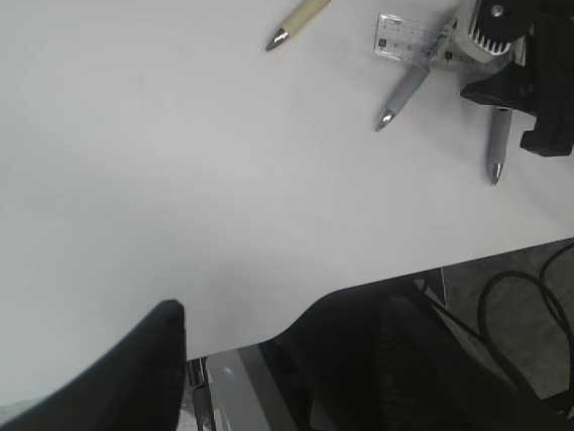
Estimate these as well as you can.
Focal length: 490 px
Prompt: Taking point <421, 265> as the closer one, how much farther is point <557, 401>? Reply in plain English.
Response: I'd say 16.8 centimetres.

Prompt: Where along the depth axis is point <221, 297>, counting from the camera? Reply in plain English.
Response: Roughly 34.3 centimetres from the viewpoint.

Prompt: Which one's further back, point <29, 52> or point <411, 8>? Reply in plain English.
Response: Point <411, 8> is further away.

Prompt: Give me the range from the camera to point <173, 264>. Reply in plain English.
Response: Maybe 33.2 centimetres.

